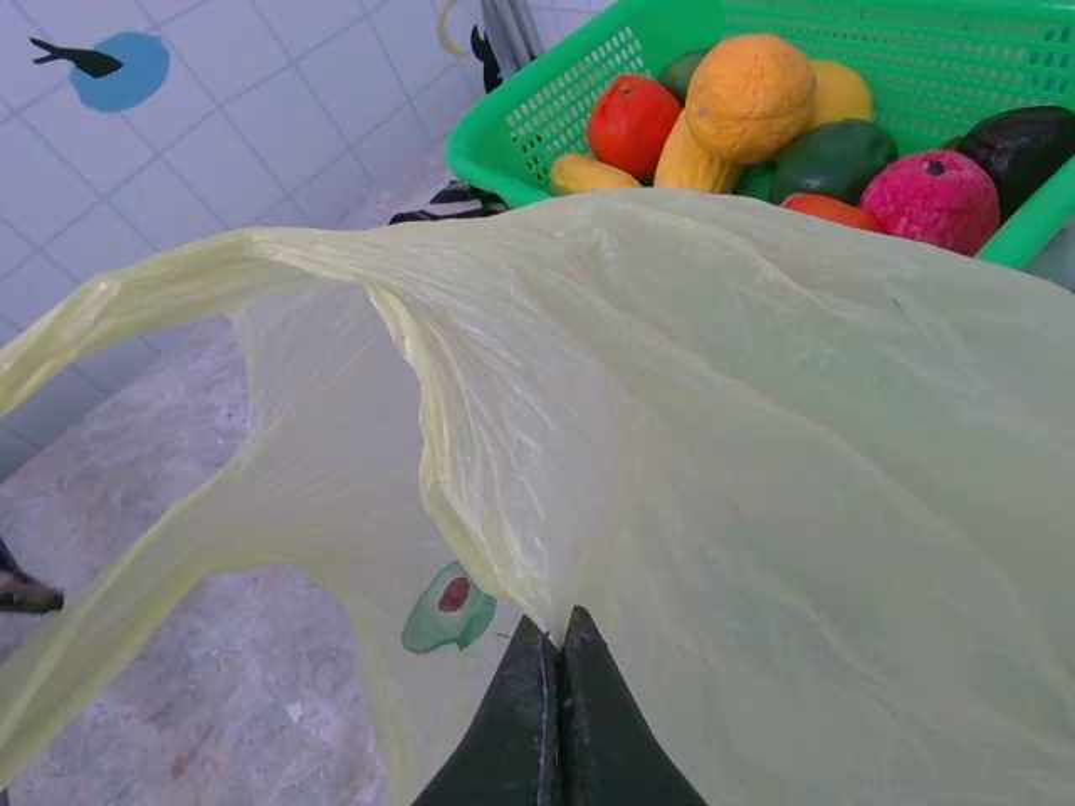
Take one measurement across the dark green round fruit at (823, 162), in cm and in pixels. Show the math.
Real span: about 6.2 cm
Opposite edges: (776, 162), (892, 162)
Span in the image = 892 - 776 = 116 px
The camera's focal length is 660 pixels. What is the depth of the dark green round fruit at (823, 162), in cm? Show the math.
Distance = focal length * real span / span in the image = 660 * 6.2 / 116 = 35.3 cm
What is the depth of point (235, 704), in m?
0.36
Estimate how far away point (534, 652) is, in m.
0.08
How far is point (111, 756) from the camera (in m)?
0.37
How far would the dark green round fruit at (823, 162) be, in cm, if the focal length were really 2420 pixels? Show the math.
Distance = focal length * real span / span in the image = 2420 * 6.2 / 116 = 129.3 cm
